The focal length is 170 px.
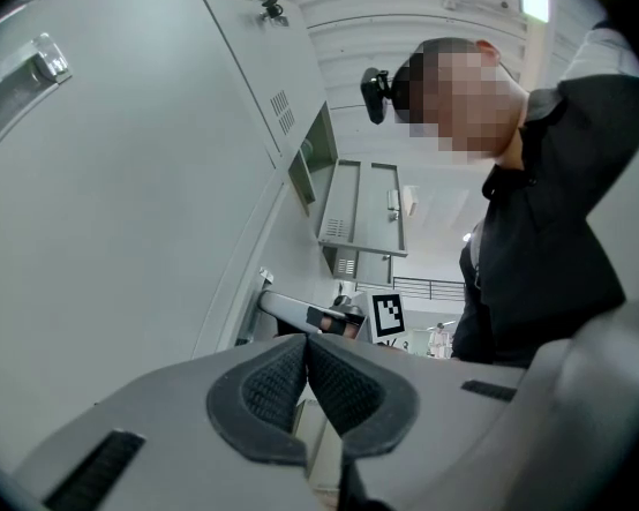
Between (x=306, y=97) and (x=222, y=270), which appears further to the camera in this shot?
(x=306, y=97)

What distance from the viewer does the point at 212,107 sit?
124 mm

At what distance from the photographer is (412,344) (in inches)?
211.91

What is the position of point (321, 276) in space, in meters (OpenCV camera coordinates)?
(0.006, 0.065, 0.544)

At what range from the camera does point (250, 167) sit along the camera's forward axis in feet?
0.649

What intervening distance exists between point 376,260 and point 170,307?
771 mm

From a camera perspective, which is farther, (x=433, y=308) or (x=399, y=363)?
(x=433, y=308)

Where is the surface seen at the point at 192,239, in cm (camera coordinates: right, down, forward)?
(-11.2, -1.4, 13.1)

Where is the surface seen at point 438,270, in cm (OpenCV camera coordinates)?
(424.4, 53.1, 557.3)

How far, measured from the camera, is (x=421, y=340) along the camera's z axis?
529.3 centimetres

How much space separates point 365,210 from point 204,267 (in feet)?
1.665

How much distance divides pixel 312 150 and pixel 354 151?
140.3cm

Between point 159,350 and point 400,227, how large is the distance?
1.936ft

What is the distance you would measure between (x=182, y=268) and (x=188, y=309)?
0.128 ft

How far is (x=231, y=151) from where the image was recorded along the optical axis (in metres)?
0.162

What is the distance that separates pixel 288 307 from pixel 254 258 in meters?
0.079

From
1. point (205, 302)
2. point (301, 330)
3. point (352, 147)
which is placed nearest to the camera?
point (205, 302)

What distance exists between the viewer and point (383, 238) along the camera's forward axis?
0.507 metres

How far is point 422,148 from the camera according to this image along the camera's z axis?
4.821 feet

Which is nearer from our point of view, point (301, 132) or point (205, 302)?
point (205, 302)

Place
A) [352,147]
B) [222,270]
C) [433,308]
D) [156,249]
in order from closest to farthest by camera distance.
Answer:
1. [156,249]
2. [222,270]
3. [352,147]
4. [433,308]

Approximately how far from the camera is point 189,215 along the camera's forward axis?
12.6 centimetres

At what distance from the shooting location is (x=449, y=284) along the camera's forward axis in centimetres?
545.1
